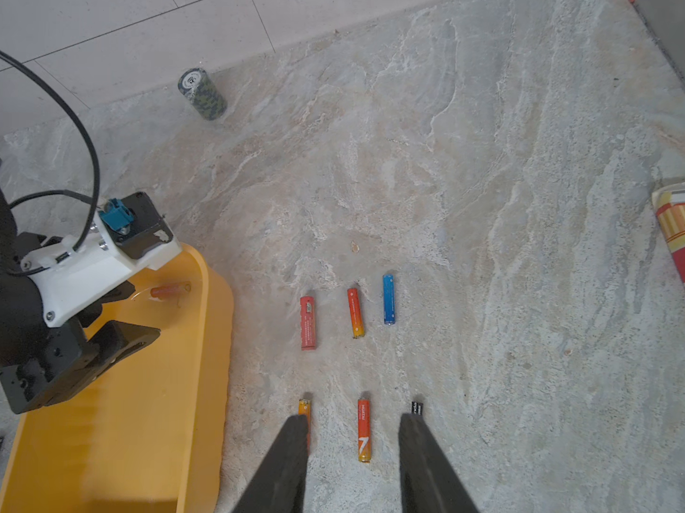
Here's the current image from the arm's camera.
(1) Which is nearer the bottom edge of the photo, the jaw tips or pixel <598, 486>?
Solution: Pixel <598, 486> is closer to the bottom edge than the jaw tips.
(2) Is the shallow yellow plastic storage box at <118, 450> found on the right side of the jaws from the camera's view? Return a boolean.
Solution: false
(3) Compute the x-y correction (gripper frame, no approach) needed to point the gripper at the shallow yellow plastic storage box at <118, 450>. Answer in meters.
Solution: It's 0.230 m left and 0.218 m down.
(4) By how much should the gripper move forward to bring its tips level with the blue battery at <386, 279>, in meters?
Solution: 0.198 m forward.
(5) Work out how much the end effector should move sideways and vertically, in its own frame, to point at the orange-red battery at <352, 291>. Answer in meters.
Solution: The gripper should go 0.002 m left and 0.086 m down.
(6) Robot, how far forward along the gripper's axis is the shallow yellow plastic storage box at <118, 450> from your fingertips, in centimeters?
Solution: 13.1 cm or so.
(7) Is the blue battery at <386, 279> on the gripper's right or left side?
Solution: right
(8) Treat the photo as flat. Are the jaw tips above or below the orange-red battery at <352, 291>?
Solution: The jaw tips appear below the orange-red battery at <352, 291> in the photo.
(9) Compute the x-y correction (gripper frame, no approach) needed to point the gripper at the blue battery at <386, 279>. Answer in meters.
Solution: Aligning the claw with the blue battery at <386, 279> in the gripper frame takes 0.031 m right and 0.076 m down.
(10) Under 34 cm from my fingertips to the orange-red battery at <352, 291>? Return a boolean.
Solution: true
